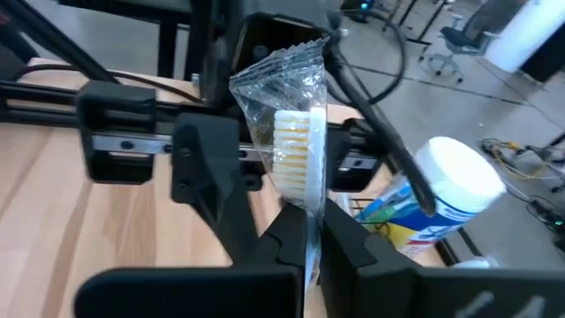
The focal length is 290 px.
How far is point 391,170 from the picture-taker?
25.63 inches

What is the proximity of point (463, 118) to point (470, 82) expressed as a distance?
146.4 cm

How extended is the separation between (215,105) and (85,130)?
68 mm

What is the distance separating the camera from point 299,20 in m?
0.142

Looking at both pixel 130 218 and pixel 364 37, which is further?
pixel 364 37

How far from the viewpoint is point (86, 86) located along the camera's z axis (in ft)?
0.431

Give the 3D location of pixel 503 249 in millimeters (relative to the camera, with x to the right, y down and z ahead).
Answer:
(1582, 638, 2019)

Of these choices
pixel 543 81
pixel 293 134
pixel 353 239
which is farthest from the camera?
pixel 543 81

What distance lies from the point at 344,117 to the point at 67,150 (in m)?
0.600

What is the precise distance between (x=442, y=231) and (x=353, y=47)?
3.803 meters

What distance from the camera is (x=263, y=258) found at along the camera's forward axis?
0.062 m

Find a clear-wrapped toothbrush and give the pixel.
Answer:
[293, 151]

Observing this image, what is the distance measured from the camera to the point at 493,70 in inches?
203.65

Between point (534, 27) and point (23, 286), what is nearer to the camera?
point (23, 286)

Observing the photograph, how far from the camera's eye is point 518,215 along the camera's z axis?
2.377m

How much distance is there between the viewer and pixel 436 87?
376.4cm

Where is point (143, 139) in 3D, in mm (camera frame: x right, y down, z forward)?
(-72, -11, 148)

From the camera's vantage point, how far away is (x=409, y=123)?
111.24 inches
